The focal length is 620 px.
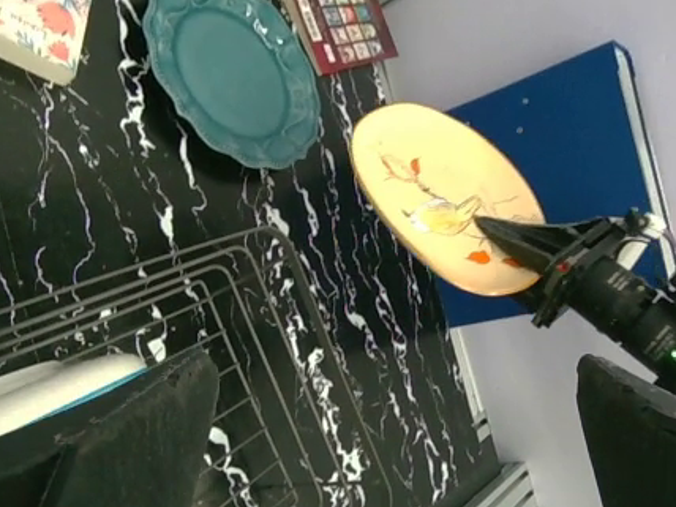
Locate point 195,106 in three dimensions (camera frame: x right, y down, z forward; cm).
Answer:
(-12.7, -13.2, 58.0)

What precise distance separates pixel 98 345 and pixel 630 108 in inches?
23.41

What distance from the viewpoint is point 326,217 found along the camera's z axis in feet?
2.275

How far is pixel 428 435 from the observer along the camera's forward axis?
0.726 m

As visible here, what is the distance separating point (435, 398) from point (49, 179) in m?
0.490

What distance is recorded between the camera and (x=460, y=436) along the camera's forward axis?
2.534 ft

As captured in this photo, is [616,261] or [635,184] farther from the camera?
[635,184]

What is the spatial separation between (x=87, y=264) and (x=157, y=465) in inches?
15.68

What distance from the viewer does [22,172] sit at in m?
0.466

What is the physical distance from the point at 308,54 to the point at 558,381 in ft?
1.761

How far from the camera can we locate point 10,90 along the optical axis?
0.476 m

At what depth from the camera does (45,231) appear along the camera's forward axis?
1.523 feet

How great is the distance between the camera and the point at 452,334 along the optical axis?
81.9 centimetres

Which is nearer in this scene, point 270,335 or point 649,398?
point 649,398

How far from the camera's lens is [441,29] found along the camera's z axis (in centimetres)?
88.7

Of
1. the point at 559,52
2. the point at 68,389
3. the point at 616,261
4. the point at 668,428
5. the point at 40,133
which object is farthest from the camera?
the point at 559,52

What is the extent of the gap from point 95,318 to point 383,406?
0.331m

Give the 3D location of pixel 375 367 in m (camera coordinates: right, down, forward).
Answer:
(0.042, 0.127, 0.685)

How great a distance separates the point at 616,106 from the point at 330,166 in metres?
0.329

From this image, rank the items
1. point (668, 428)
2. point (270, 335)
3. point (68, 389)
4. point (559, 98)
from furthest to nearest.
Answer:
point (559, 98)
point (270, 335)
point (68, 389)
point (668, 428)

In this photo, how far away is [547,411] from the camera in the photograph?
0.836 m

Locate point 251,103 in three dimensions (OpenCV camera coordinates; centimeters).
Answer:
(-8.5, -15.1, 64.3)

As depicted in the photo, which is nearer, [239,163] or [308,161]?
[239,163]
